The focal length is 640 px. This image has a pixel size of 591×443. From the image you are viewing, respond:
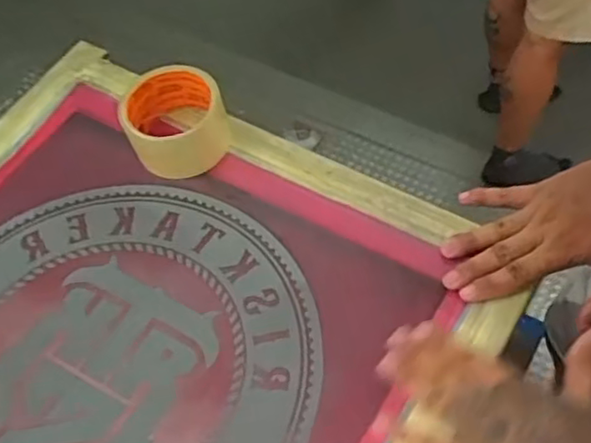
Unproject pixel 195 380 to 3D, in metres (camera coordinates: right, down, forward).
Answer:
(-0.077, 0.123, 0.490)

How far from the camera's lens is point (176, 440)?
1.519 feet

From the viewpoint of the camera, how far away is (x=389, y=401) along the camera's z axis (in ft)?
1.469

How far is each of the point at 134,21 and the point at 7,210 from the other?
1.456m

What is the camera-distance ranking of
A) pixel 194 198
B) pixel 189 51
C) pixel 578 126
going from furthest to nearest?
pixel 189 51 → pixel 578 126 → pixel 194 198

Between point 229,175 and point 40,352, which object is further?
point 229,175

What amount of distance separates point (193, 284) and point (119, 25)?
1.595 meters

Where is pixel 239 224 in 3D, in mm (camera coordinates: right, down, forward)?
(-47, 4, 565)

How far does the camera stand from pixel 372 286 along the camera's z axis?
1.696 feet

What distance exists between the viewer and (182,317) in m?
0.522

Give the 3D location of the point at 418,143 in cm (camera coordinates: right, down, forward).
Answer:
(34.5, -21.4, 178.7)

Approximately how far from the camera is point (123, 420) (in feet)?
1.560

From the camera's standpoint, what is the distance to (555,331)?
0.892 meters

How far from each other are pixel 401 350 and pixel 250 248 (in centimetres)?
16.2

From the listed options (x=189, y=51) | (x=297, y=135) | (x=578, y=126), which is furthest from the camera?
(x=189, y=51)

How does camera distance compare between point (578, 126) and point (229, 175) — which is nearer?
point (229, 175)

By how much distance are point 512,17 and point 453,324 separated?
124.5 centimetres

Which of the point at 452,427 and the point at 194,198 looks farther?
the point at 194,198

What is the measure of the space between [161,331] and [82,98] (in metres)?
0.277

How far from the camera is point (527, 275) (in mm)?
484

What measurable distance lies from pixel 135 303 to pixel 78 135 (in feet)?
0.630

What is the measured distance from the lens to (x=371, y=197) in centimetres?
56.5

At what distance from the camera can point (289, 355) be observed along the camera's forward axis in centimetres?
49.3
